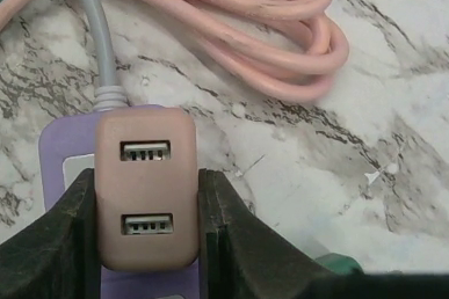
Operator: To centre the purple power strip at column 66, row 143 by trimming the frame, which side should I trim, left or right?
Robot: right
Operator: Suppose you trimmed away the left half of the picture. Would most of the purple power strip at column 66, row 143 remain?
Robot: no
